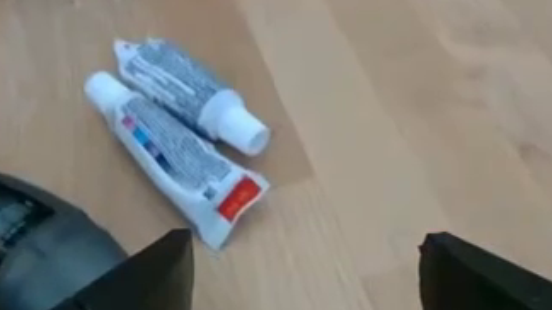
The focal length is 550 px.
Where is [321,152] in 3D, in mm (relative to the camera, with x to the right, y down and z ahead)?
(20, -1, 256)

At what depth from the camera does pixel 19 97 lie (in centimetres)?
27.1

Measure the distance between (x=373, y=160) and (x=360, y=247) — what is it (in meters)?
0.044

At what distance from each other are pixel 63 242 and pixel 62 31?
15.3 cm

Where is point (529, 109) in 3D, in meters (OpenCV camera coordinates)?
(0.122, -0.022, 0.271)

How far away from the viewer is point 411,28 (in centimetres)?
30.2

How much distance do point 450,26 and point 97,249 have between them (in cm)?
21.8

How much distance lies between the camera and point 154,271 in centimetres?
8.3

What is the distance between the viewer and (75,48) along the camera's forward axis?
290mm

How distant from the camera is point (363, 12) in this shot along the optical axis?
1.010 ft

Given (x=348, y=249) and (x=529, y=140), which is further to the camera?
(x=529, y=140)

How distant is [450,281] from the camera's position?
9.2 centimetres

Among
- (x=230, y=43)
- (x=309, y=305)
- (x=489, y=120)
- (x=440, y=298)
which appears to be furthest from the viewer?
(x=230, y=43)

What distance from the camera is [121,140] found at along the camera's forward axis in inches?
9.65

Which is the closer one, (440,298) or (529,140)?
(440,298)

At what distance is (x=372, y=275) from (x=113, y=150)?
0.129 m

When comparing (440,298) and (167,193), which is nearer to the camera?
(440,298)

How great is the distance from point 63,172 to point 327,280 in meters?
0.128

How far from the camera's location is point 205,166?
233mm

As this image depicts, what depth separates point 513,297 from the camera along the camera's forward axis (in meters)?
0.075

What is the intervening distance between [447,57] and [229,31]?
0.378ft

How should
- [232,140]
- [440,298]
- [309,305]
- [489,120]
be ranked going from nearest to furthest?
[440,298] < [309,305] < [232,140] < [489,120]

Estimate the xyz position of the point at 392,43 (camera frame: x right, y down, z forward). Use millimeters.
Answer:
(61, -59, 295)
